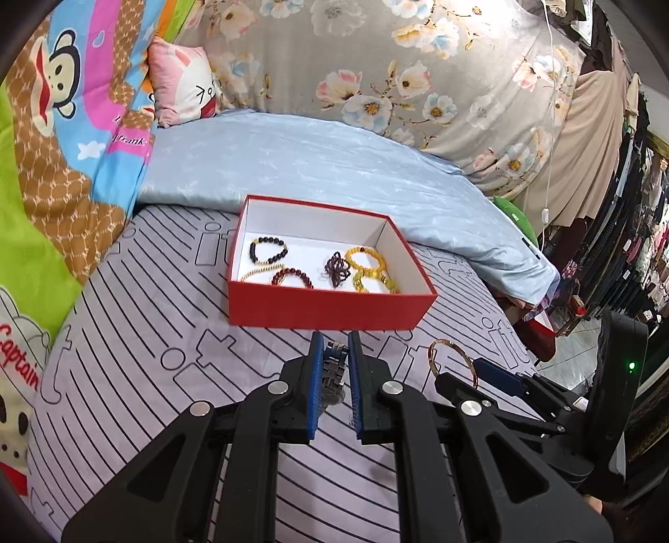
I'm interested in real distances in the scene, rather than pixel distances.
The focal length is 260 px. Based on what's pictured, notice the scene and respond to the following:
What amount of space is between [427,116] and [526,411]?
47.59 inches

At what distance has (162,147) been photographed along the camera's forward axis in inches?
18.70

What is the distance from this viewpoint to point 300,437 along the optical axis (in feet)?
0.21

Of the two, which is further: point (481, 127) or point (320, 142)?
point (481, 127)

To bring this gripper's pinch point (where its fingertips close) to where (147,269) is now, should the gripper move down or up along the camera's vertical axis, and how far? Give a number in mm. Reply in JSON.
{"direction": "up", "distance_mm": 38}

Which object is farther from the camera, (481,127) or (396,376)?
(481,127)

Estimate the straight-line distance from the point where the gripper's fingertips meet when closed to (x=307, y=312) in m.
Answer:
0.13

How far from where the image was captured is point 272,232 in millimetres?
391

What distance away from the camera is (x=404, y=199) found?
0.60m

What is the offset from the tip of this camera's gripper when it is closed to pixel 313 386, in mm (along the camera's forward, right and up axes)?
(-49, -7, -5)

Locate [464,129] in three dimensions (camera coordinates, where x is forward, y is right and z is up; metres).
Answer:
(1.003, 0.634, 0.693)

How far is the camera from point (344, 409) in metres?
0.22

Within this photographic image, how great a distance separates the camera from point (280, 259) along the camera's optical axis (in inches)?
13.91

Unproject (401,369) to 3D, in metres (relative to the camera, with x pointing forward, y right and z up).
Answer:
(0.270, 0.075, -0.111)

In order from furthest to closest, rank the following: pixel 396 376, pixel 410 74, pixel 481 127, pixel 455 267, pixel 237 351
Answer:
pixel 481 127 > pixel 410 74 > pixel 455 267 > pixel 396 376 > pixel 237 351

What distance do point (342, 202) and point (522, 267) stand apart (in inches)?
21.01

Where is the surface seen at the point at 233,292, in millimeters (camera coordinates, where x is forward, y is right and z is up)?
(222, -93, -19)

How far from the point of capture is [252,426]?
58 mm

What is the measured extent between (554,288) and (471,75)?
1.00m

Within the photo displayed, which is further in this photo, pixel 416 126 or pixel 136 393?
pixel 416 126

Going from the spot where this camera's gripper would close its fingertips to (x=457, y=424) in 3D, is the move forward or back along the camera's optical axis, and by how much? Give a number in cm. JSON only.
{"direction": "back", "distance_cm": 7.0}

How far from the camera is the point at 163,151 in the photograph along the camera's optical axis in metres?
0.46

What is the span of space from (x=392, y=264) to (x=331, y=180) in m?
0.27

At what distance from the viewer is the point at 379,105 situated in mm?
974

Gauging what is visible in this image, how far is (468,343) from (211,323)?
0.34 m

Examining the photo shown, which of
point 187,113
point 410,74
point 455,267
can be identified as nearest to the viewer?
point 455,267

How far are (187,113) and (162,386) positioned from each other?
2.904 ft
